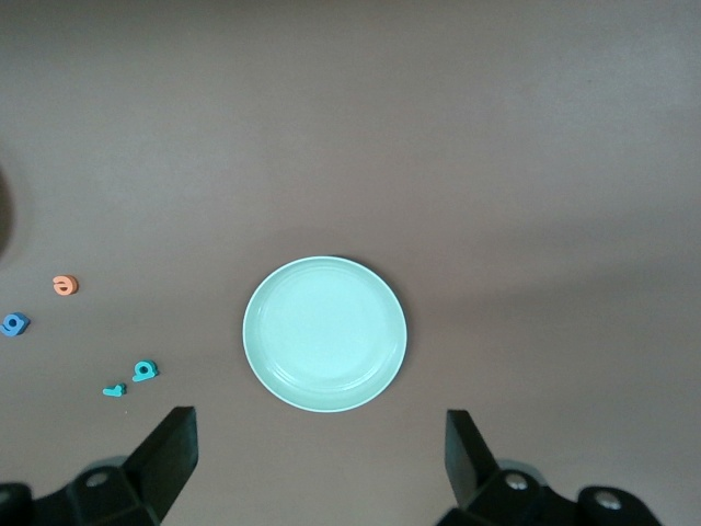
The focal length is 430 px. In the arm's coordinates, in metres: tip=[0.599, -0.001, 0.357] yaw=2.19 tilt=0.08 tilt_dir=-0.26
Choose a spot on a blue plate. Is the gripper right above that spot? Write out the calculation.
Blue plate: pixel (324, 323)
Spot straight below the gripper: (358, 268)
Gap right in the image: about -0.044 m
Gap up in the image: about -0.073 m
Image right, in the arm's axes = (cos(yaw), sin(yaw)) = (cos(2.19), sin(2.19)) = (-0.580, 0.814)
Image up, in the arm's axes = (-sin(yaw), cos(yaw)) = (-0.814, -0.580)
Move = gap right * image right + gap up * image up = -0.044 * (-0.580, 0.814) + (-0.073) * (-0.814, -0.580) = (0.085, 0.007) m
Goal = tip + move = (0.599, -0.001) + (0.085, 0.007) = (0.684, 0.006) m
Length of the move = sqrt(0.085^2 + 0.007^2) = 0.085 m
Lined up (within 0.02 m)? 0.085 >= 0.02, so no
